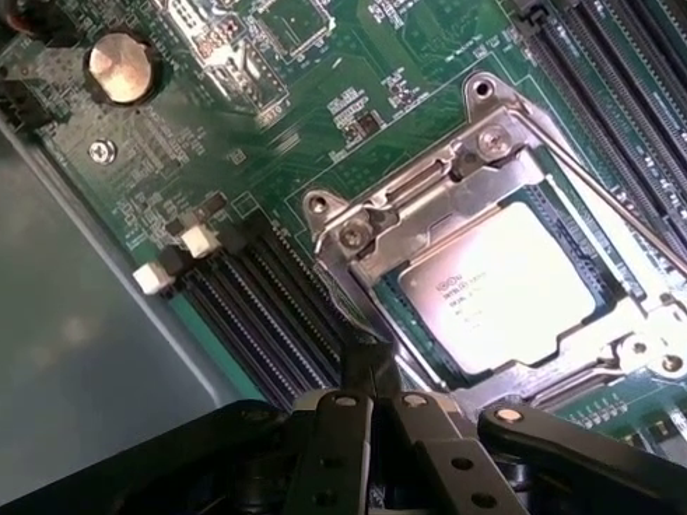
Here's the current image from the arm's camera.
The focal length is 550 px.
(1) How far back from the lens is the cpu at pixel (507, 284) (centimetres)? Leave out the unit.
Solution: 15.2
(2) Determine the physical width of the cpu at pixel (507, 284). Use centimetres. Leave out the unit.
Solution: 4.3
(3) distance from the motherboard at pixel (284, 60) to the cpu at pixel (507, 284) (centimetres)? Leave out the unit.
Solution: 8.8
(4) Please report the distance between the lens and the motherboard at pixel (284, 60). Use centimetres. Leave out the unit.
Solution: 15.7
